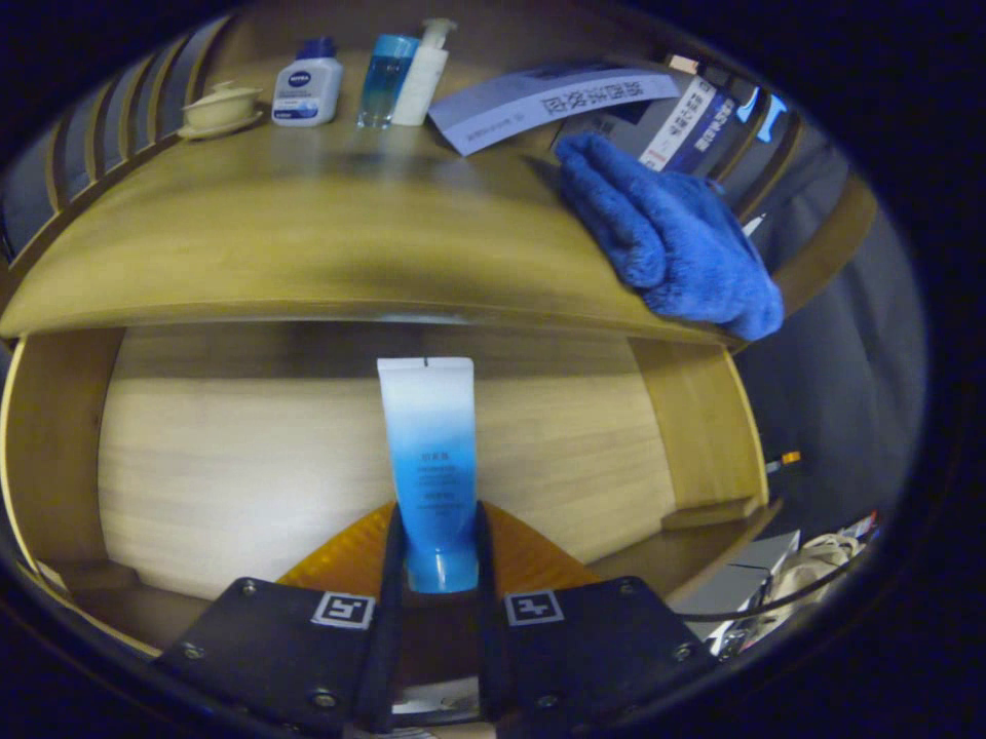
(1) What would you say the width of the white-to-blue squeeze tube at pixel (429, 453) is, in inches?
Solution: My estimate is 1.3 inches.
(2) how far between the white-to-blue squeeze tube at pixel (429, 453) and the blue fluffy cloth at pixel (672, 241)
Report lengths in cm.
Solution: approx 17.0 centimetres
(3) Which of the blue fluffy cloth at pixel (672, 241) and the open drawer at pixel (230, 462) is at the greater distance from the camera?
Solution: The open drawer is the more distant one.
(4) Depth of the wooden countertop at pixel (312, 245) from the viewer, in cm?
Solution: Its depth is about 12.8 centimetres.
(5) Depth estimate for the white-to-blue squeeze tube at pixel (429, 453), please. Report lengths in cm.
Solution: I'd estimate 12.7 centimetres.
